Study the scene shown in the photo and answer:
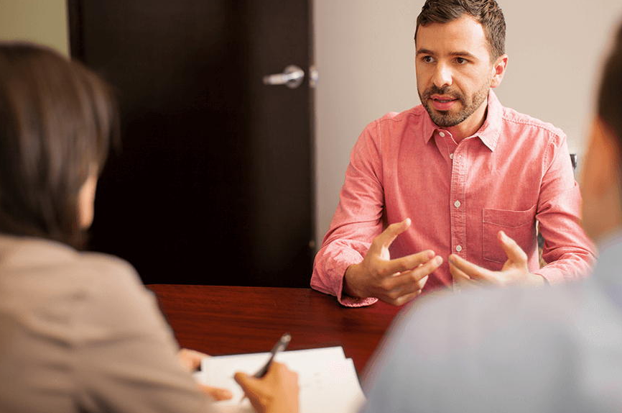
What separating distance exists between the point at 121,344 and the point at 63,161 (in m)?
0.20

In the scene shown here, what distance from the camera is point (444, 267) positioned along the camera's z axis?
1488mm

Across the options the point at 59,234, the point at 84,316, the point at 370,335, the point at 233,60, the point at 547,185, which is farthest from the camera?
the point at 233,60

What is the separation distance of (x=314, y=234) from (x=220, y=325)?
1.32 meters

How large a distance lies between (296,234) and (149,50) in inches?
40.2

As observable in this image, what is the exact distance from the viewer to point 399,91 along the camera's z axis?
257 centimetres

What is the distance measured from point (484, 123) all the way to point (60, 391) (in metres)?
1.35

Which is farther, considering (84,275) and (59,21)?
(59,21)

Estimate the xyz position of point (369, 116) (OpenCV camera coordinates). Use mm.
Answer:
(286, -438, 2610)

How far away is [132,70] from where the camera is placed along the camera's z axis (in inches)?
91.5

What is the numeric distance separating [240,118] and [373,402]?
192 centimetres

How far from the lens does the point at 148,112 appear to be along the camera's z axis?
2327 mm

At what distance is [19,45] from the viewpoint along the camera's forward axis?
0.57 metres

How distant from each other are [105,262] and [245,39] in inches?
71.8

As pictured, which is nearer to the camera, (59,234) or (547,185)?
(59,234)

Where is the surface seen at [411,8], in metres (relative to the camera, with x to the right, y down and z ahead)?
(0.47, -0.92, 2.50)

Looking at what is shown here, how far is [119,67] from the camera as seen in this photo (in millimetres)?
2333

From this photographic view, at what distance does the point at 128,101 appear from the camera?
2.33 m

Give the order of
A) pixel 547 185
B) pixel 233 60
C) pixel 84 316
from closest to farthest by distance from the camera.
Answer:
pixel 84 316 < pixel 547 185 < pixel 233 60

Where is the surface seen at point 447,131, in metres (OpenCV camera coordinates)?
(0.39, -0.22, 1.55)

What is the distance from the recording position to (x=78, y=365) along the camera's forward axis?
1.56 ft

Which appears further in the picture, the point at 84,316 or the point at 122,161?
the point at 122,161

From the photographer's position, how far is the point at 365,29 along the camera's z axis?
8.37 feet
